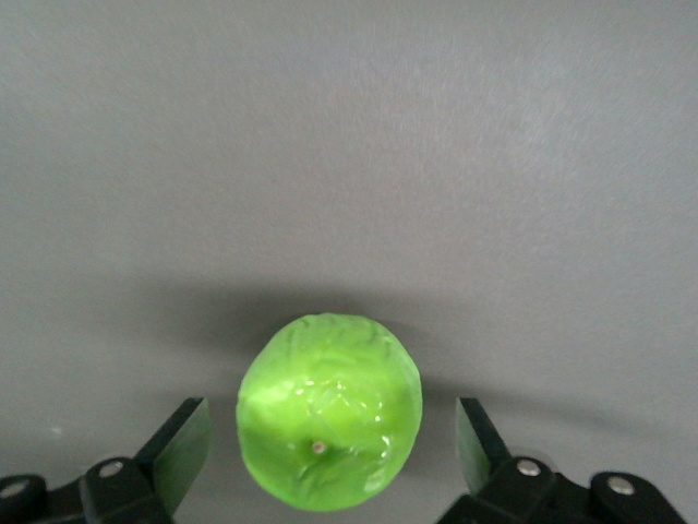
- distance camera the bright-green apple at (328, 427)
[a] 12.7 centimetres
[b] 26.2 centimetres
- [a] 12.7 centimetres
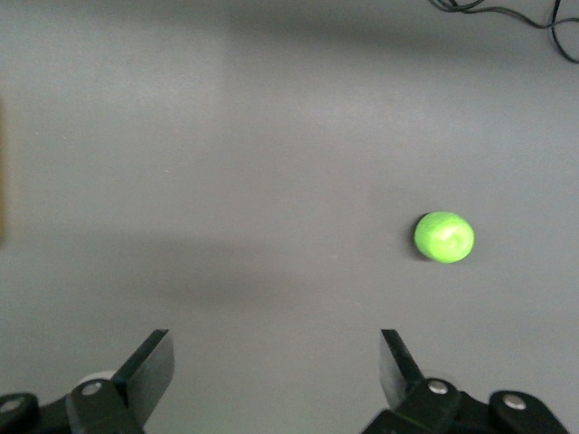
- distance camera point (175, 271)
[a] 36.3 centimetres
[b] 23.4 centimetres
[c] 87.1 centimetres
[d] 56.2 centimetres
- [d] 56.2 centimetres
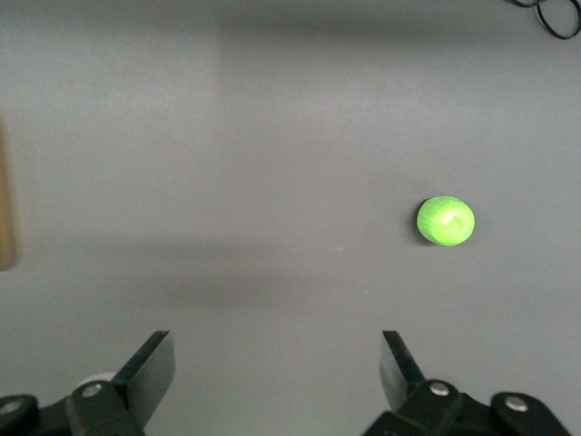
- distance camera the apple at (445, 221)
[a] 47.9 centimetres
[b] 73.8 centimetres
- [a] 47.9 centimetres
